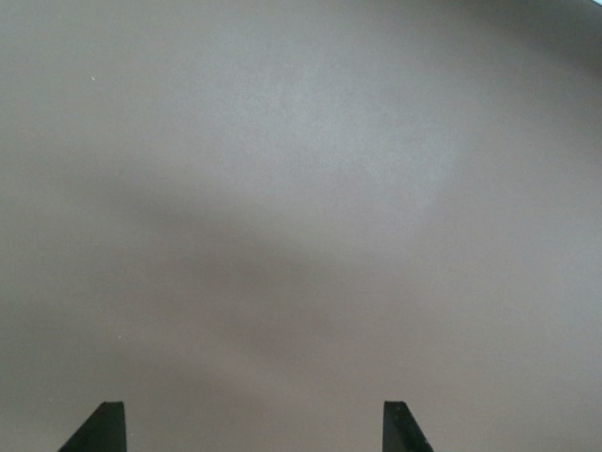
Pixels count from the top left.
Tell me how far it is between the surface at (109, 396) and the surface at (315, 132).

Somewhere around 386 mm.

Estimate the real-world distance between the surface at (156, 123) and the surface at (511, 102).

Looks like 376 mm.

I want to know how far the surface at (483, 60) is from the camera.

Its depth is about 467 mm.

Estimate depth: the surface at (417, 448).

Approximately 116 mm.

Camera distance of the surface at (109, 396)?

Maybe 498 mm.

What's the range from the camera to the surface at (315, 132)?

I'd say 468 mm.

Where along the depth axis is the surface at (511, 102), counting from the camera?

Maybe 475 mm.

